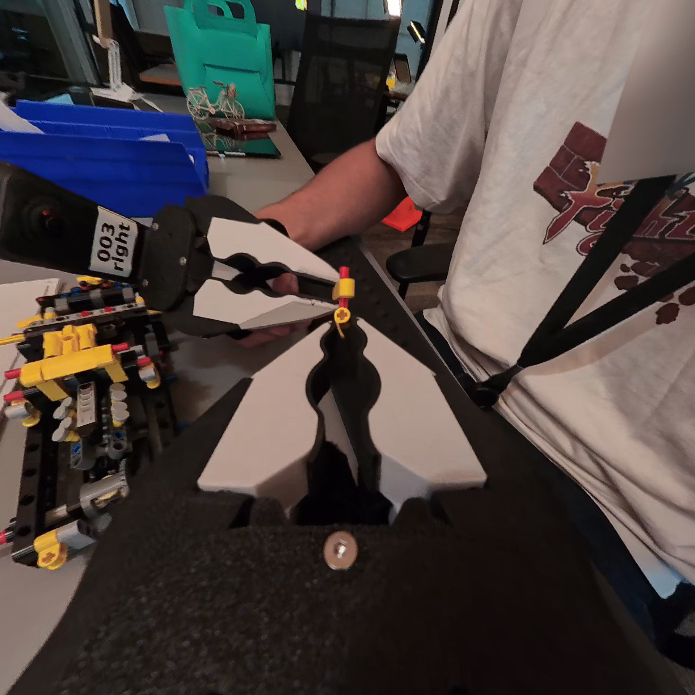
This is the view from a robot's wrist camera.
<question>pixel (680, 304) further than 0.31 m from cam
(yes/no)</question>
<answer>No</answer>
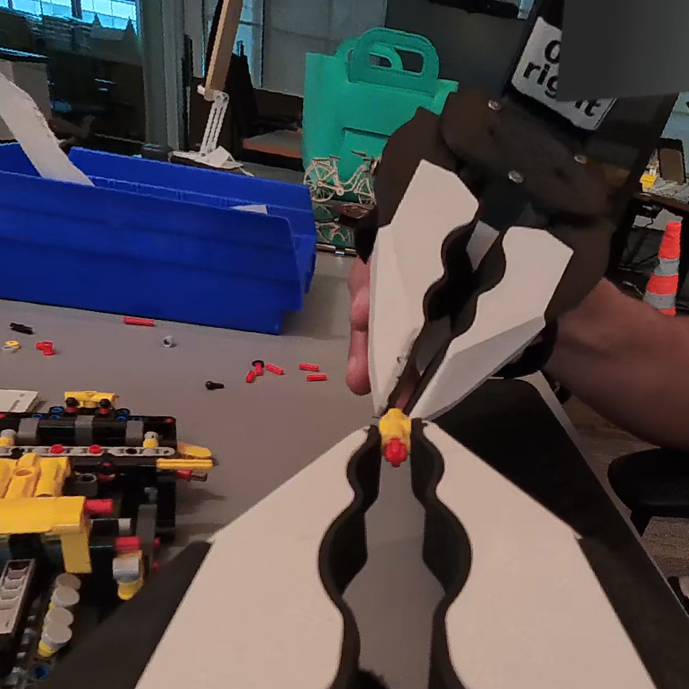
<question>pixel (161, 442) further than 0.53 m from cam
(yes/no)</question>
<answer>No</answer>
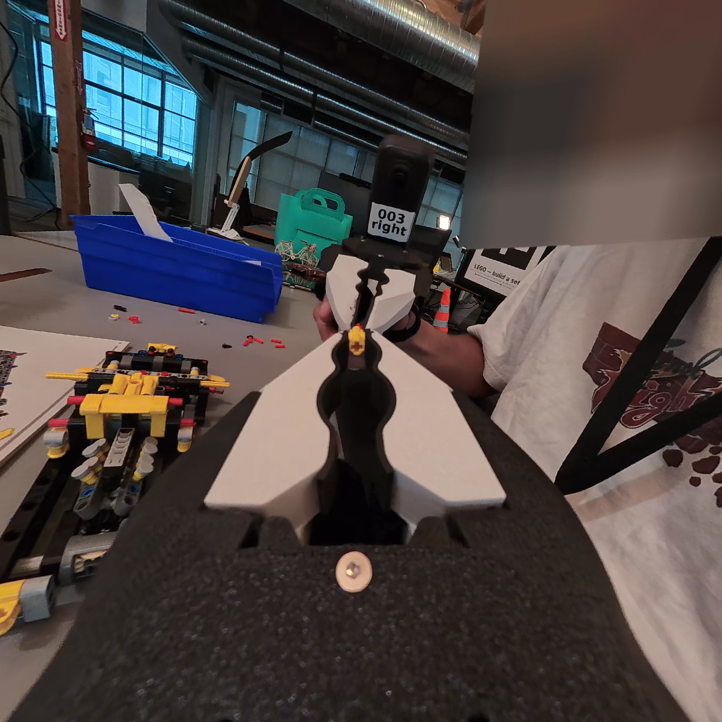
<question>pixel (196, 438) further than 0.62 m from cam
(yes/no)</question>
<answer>No</answer>
